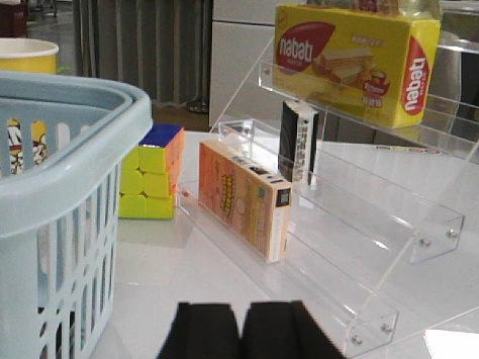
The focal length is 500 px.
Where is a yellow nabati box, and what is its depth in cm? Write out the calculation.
Pixel: (359, 64)
Opposite edges: (347, 112), (359, 11)
Apparent size = sqrt((359 - 347)^2 + (112 - 11)^2) = 102 px
Real size ≈ 9.2 cm
Distance = focal length * real size / apparent size = 500 * 9.2 / 102 = 45.1 cm
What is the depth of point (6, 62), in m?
0.52
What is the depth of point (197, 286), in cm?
46.9
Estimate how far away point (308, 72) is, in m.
0.53
